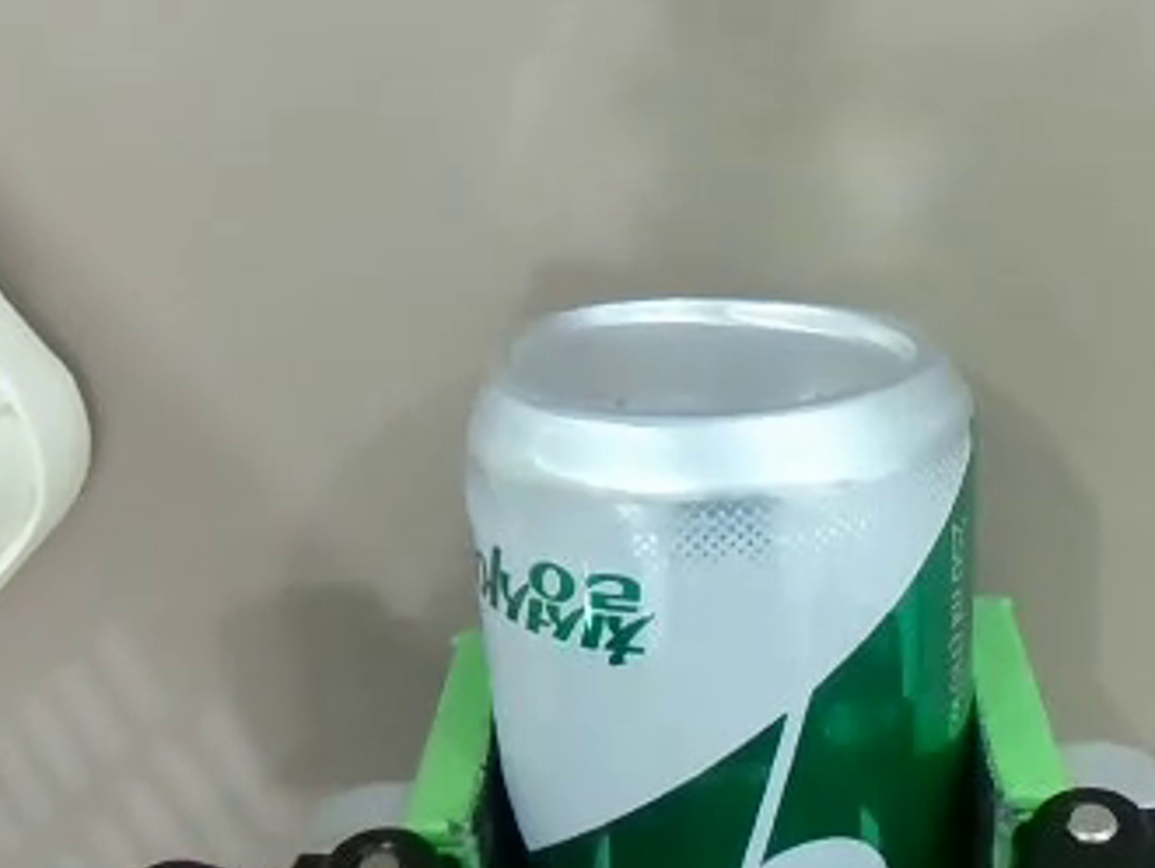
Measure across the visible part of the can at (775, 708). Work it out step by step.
True size ≈ 4.5 cm
Edge pixels: (495, 708), (967, 708)
Size in the image = 967 - 495 = 472 px
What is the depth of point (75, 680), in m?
0.169
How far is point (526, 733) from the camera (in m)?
0.114
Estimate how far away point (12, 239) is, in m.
0.154
